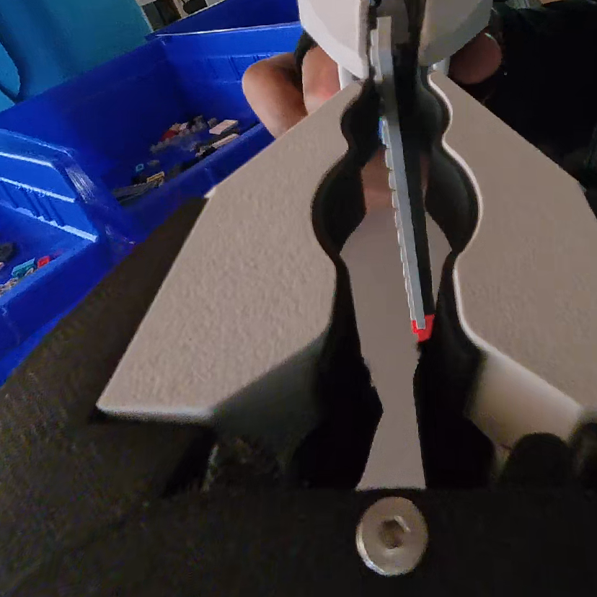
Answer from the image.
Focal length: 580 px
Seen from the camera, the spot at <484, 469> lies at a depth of 21.8 centimetres.
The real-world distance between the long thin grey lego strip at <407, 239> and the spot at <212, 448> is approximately 8.7 centimetres.
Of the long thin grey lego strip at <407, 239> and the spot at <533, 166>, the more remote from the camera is the long thin grey lego strip at <407, 239>.
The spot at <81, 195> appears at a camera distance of 38.2 centimetres.
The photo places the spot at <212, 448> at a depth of 7.0 centimetres.
